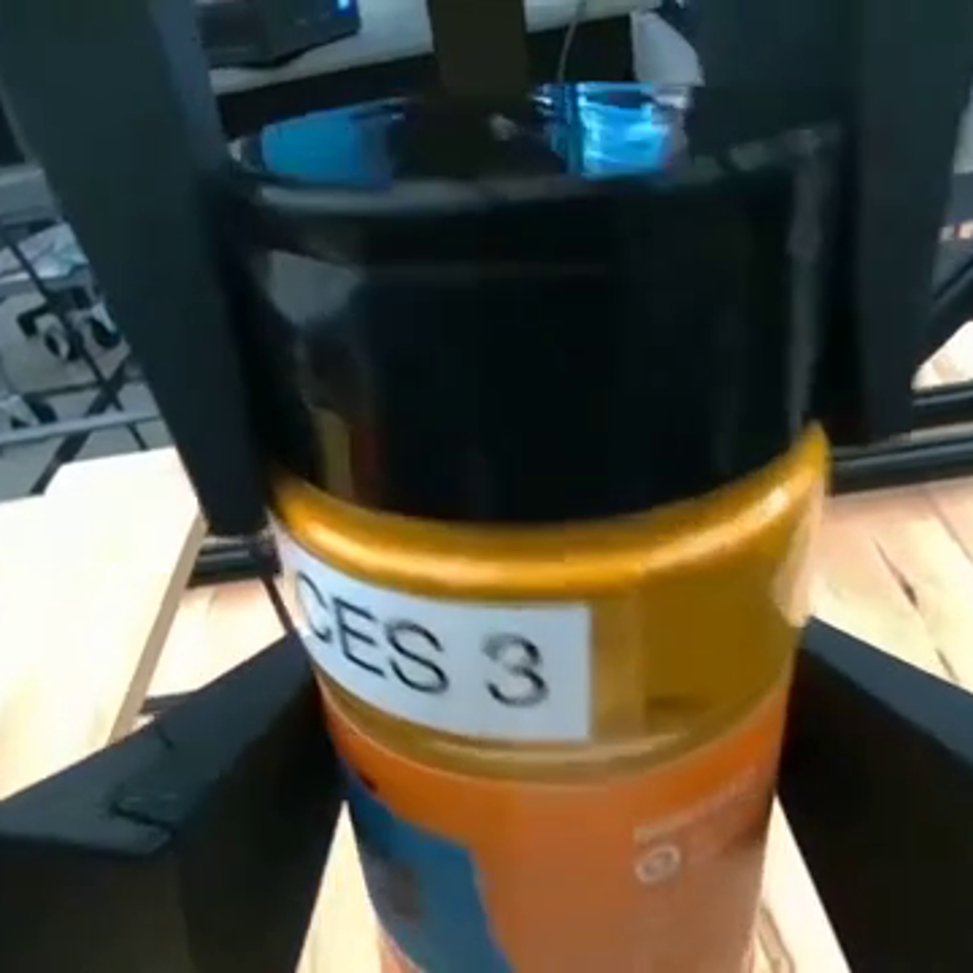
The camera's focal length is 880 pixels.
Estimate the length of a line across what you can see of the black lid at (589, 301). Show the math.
True span: about 3.7 cm
Edge pixels: (251, 316), (818, 291)
Span in pixels = sqrt((818 - 251)^2 + (316 - 291)^2) = 568 px
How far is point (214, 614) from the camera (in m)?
0.541
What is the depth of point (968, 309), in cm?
46.2
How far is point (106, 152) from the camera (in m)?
0.054
